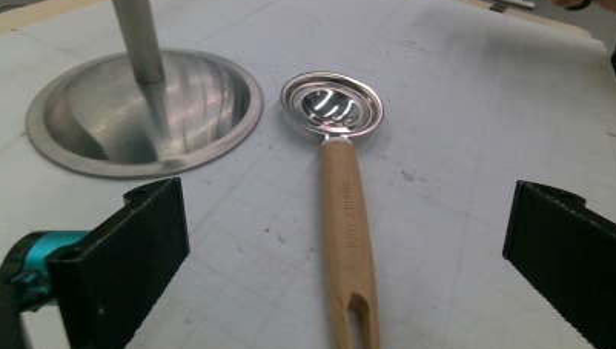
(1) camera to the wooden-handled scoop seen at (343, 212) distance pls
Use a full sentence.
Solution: The wooden-handled scoop seen at (343, 212) lies at roughly 6.4 inches from the camera.
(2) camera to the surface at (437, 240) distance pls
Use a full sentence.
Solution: The surface at (437, 240) lies at roughly 7.1 inches from the camera.
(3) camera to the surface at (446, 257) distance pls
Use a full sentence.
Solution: The surface at (446, 257) lies at roughly 6.8 inches from the camera.
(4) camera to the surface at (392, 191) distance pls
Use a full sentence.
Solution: The surface at (392, 191) lies at roughly 8.0 inches from the camera.
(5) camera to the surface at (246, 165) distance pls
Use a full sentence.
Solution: The surface at (246, 165) lies at roughly 8.0 inches from the camera.
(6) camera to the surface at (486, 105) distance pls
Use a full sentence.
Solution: The surface at (486, 105) lies at roughly 11.4 inches from the camera.
